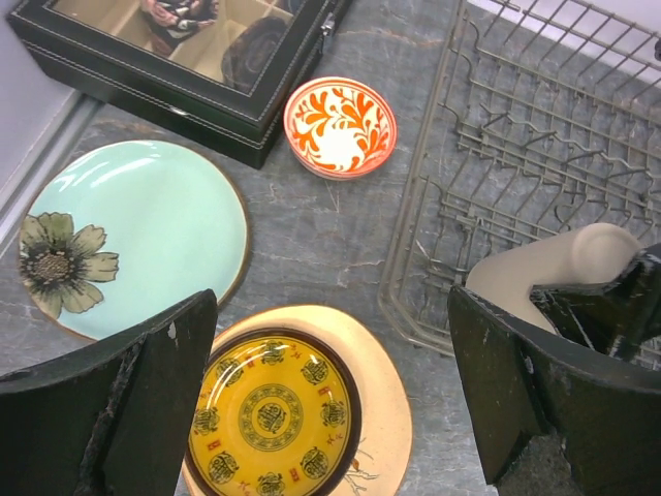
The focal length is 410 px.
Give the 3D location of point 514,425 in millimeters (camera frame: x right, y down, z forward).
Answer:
(42, 41, 95)

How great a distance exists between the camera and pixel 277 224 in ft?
1.385

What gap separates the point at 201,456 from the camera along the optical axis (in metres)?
0.325

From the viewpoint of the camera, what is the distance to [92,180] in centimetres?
38.6

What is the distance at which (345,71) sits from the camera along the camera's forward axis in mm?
498

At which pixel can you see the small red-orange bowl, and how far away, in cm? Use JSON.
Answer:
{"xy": [340, 126], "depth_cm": 45.1}

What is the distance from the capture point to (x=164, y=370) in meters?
0.105

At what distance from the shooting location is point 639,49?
1.879ft

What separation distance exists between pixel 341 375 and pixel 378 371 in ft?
0.113

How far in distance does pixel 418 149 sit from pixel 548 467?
0.424 meters

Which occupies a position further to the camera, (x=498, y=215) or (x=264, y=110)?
(x=498, y=215)

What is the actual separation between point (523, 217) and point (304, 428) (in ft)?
1.121

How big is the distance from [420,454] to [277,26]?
44.3cm

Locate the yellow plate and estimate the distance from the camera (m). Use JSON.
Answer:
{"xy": [271, 419], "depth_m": 0.350}

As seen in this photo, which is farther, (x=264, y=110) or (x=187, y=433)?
(x=264, y=110)

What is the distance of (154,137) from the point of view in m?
0.427

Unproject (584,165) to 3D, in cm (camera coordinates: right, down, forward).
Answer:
(32.2, -10.9, 52.1)

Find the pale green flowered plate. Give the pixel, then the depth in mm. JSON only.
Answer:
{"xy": [135, 238], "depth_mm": 385}

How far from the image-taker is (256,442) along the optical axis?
1.123 feet

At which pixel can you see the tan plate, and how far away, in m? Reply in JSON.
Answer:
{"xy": [391, 388], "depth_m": 0.366}

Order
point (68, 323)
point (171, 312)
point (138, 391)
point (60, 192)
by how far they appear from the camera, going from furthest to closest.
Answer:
point (60, 192) → point (68, 323) → point (171, 312) → point (138, 391)
